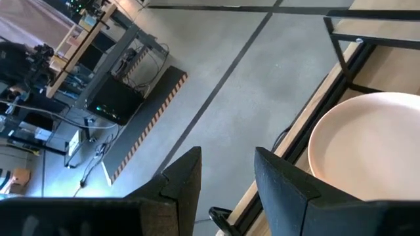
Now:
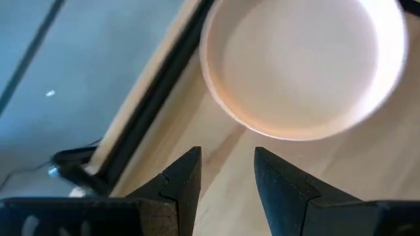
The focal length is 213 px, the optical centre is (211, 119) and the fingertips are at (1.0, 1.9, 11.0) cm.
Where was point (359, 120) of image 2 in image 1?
out of view
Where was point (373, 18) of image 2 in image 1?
out of view
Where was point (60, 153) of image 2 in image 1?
[213, 207]
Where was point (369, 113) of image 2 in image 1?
out of view
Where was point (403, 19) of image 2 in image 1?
out of view
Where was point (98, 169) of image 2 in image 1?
[234, 222]
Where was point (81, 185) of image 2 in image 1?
[223, 230]
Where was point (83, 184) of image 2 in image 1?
[224, 230]
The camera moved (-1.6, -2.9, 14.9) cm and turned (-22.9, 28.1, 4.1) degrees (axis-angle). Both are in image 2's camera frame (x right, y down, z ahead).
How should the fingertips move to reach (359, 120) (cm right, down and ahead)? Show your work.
In image 1: out of view, so can't triangulate
Estimated depth ≈ 19.3 cm
Right of the camera ≈ 13.6 cm
Down from the camera ≈ 0.0 cm
Offset = (right, down, depth) - fingertips = (13.6, 0.0, 19.3) - (1.0, 1.9, 11.0) = (12.6, -1.9, 8.3) cm
Between the fingers? no
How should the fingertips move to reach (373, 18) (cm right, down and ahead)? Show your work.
In image 1: out of view, so can't triangulate
Estimated depth ≈ 20.4 cm
Right of the camera ≈ 15.8 cm
Down from the camera ≈ -9.8 cm
Offset = (right, down, depth) - fingertips = (15.8, -9.8, 20.4) - (1.0, 1.9, 11.0) = (14.8, -11.7, 9.4) cm
Between the fingers? no
